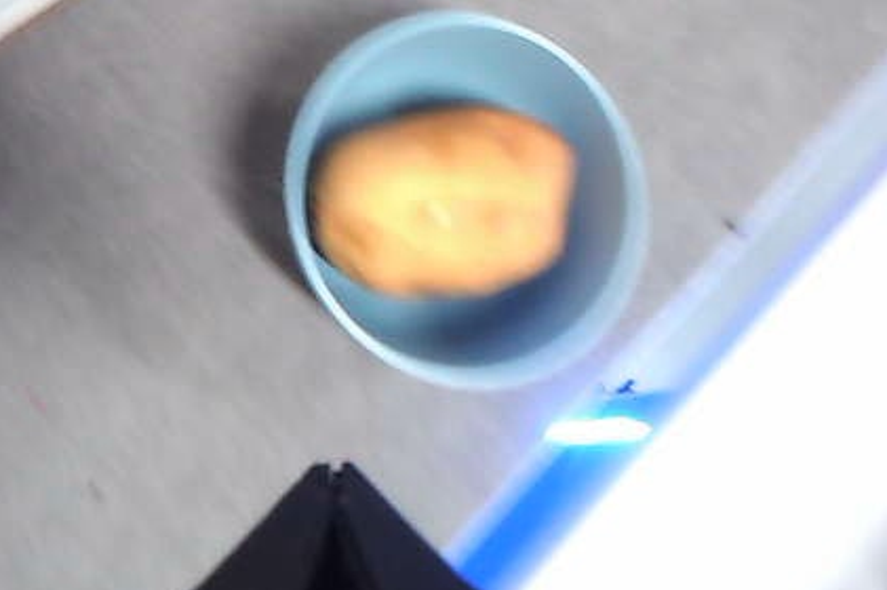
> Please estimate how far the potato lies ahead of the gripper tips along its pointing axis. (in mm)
That'd be 187 mm.
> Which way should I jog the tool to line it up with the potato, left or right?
I'd say right.
